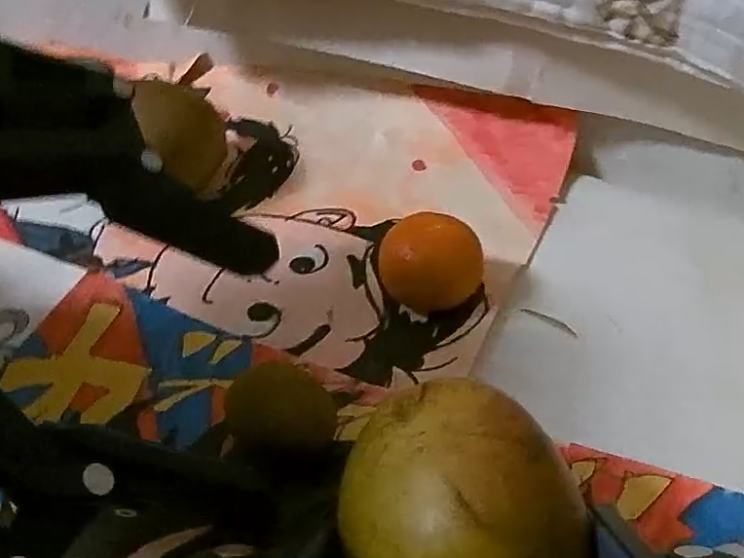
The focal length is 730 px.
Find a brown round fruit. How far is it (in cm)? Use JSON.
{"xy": [178, 128], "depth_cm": 25.8}
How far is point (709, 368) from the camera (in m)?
0.231
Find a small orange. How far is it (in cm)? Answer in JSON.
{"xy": [431, 259], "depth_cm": 22.8}
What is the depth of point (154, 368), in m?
0.213
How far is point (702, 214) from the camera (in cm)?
29.2
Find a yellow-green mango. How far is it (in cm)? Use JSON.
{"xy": [471, 541], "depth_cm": 11.9}
